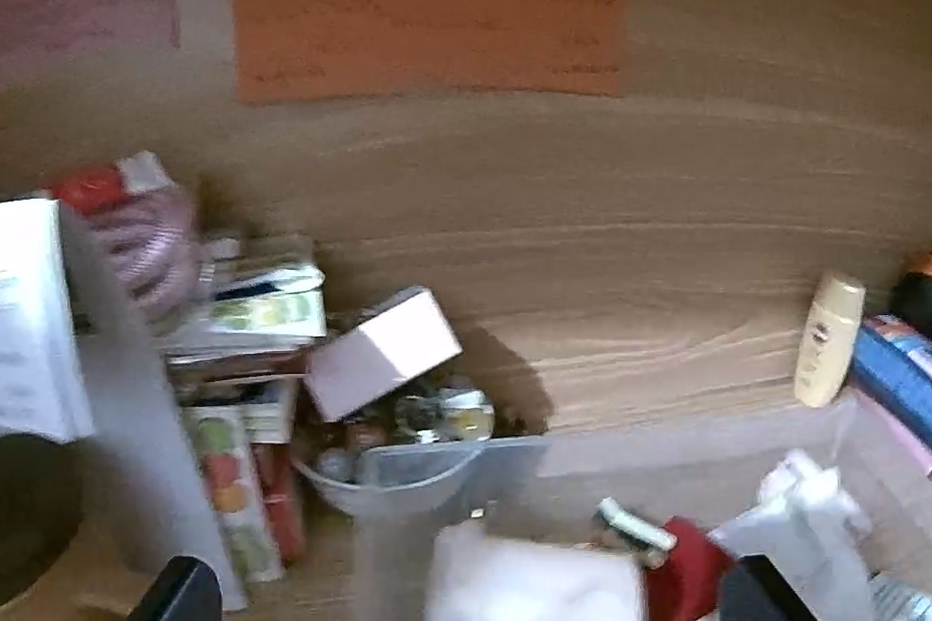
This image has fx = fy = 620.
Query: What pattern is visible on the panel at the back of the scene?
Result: The panel displays a streaked grain pattern.
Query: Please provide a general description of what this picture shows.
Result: The picture shows a cluttered storage space holding a clear plastic bin, a bowl of small items, stacked packets and boxes, and an upright bottle, with dark gripper tips visible at the lower edge.
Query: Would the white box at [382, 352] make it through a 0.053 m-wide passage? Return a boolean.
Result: true
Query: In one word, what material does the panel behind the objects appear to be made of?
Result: Wood
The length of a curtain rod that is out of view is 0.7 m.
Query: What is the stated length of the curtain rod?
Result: The stated length of the curtain rod is 0.7 m.
